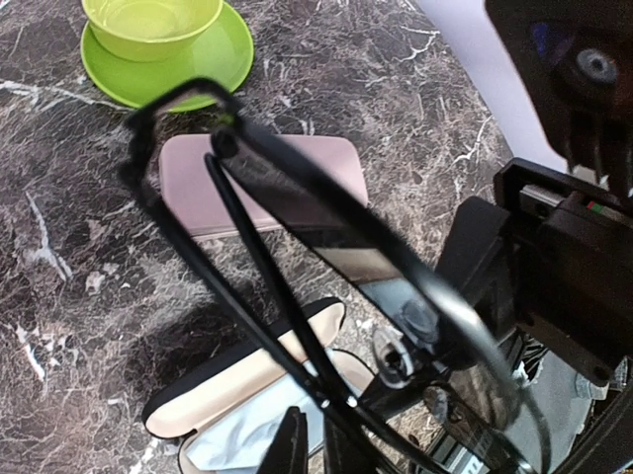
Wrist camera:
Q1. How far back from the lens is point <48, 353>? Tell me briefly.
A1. 6.7 inches from the camera.

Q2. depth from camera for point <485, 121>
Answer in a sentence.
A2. It's roughly 19.2 inches from the lens.

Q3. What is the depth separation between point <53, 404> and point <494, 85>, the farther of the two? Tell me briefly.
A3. Just about 13.3 inches.

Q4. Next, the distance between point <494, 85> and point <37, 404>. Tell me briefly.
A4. About 28.7 inches.

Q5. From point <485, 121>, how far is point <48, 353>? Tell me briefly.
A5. About 24.6 inches.

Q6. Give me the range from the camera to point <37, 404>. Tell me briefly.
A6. Estimated at 6.2 inches.

